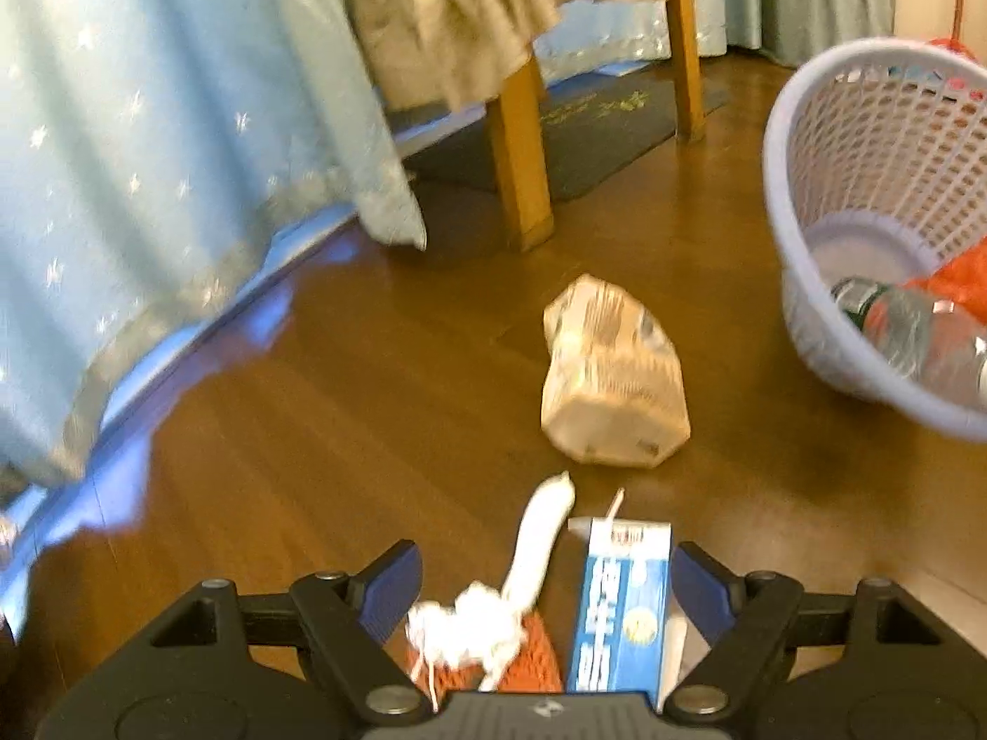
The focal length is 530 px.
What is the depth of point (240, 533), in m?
0.40
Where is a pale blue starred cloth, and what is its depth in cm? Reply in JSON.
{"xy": [177, 189], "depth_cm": 43.7}
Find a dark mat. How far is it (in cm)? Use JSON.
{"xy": [596, 132], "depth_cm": 76.6}
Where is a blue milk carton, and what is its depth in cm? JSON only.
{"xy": [618, 608], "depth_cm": 28.5}
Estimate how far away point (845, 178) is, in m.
0.32
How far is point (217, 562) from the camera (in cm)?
38.5
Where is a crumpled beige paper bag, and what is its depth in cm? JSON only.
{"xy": [611, 385], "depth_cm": 32.2}
